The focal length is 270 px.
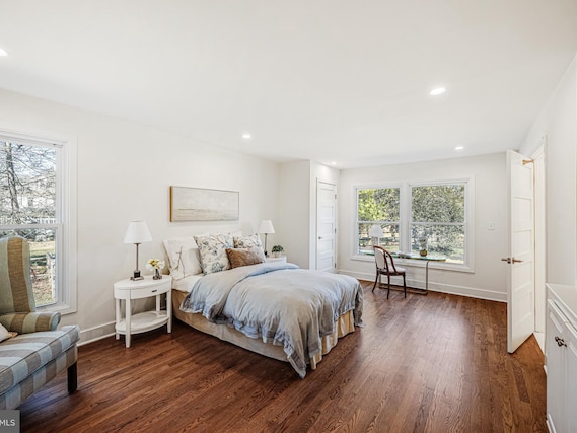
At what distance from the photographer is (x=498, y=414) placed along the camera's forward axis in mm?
1957

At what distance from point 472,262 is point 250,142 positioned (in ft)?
13.9

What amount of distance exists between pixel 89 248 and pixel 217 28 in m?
2.53

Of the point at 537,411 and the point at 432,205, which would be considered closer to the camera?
the point at 537,411

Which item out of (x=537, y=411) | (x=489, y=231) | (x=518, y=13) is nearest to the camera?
(x=518, y=13)

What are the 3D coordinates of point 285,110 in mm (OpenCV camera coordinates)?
(-41, -1102, 2807)

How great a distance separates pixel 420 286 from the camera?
17.2 ft

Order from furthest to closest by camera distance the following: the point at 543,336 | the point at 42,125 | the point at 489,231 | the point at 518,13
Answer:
1. the point at 489,231
2. the point at 543,336
3. the point at 42,125
4. the point at 518,13

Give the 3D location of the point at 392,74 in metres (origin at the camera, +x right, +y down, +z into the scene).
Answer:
(0.79, -1.09, 2.12)

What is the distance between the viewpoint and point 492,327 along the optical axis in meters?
3.51

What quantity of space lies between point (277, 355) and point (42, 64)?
302 cm

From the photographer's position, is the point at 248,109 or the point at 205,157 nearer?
the point at 248,109

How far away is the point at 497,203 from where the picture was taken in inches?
183

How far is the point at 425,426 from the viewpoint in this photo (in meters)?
1.82

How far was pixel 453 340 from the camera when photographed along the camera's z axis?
3.12 m

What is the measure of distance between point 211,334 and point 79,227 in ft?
5.91

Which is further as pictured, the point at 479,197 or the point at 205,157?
the point at 479,197

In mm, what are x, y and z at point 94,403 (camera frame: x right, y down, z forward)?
(-1406, 1350, 1885)

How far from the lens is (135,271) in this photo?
2966mm

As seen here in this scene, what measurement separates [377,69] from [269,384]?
2.60 metres

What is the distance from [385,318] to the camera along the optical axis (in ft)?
12.2

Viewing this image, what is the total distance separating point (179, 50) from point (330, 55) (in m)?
1.01

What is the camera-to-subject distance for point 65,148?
262 centimetres
